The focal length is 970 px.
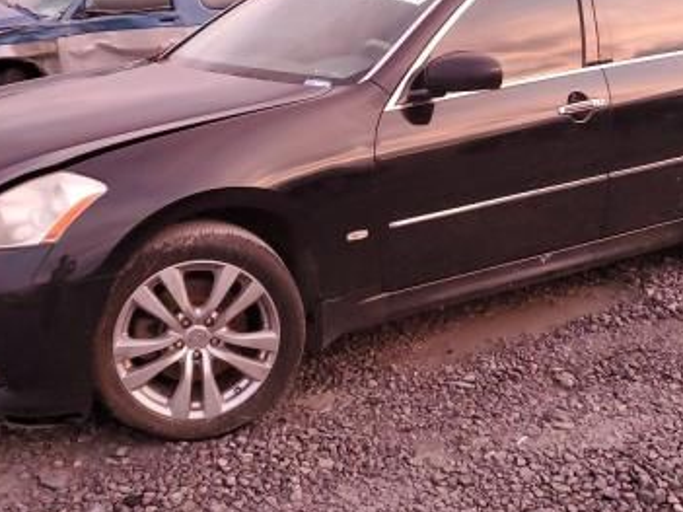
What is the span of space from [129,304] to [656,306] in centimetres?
253

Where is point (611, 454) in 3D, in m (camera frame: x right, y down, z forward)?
(0.90, 0.66, 3.26)

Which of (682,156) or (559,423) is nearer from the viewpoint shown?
(559,423)

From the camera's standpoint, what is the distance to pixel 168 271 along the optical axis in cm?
317

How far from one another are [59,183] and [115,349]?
0.56 m

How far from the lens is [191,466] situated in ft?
10.6

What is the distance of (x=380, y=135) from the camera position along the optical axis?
3.54m

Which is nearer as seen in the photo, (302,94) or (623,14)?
(302,94)

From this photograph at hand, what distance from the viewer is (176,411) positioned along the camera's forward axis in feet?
10.8

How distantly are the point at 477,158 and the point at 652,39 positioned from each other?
50.7 inches

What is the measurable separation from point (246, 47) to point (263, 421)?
5.51ft

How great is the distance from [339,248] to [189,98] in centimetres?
80

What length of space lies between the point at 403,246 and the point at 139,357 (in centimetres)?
107

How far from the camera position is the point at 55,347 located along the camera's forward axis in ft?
9.92

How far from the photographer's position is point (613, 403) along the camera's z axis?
3.60 m

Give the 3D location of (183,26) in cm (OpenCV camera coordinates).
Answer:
(-135, -197, 821)

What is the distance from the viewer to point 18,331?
9.79ft

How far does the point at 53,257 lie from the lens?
117 inches

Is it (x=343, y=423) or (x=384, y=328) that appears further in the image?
(x=384, y=328)

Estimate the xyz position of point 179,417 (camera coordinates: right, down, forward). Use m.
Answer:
(-0.54, 0.54, 3.30)

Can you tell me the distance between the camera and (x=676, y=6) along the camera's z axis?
4589 millimetres
